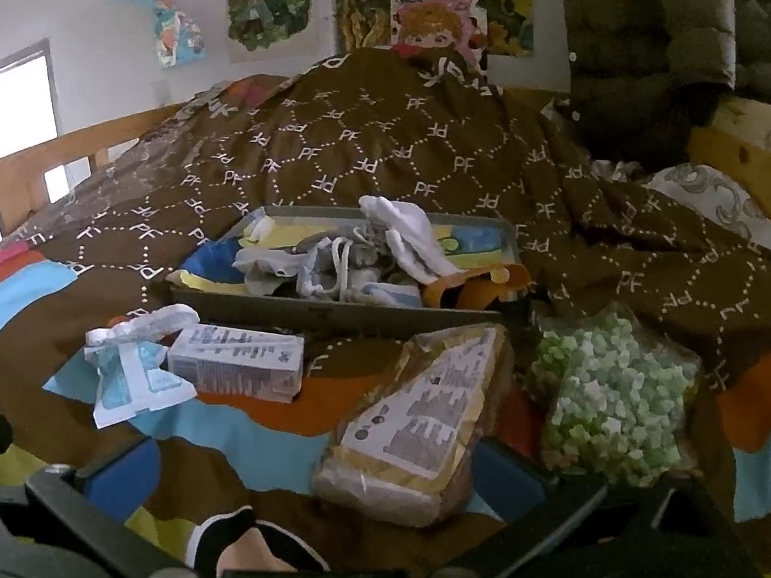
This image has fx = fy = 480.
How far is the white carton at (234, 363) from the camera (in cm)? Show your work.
Real size ~ 5.2 cm
Opposite edges: (231, 394), (239, 329)
Size in pixels = sqrt((239 - 231)**2 + (394 - 329)**2) = 65 px
Depth = focal length * real size / size in pixels = 480 * 5.2 / 65 = 38.4 cm
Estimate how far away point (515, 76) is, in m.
1.029
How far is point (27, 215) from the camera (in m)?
0.696
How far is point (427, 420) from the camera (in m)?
0.247
